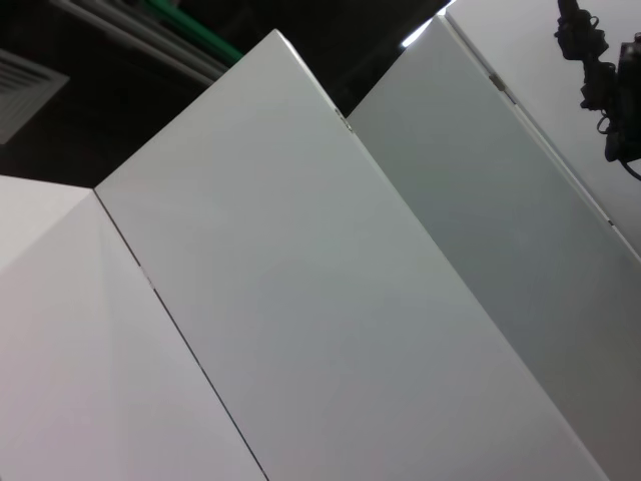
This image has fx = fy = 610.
In camera coordinates, the point at column 42, row 144 has a depth of 9.4 feet.
Along the camera's viewing axis, the point at column 506, row 307 is 4.1 feet out.
The range from the camera to the point at column 435, row 288 is 2.6 feet.
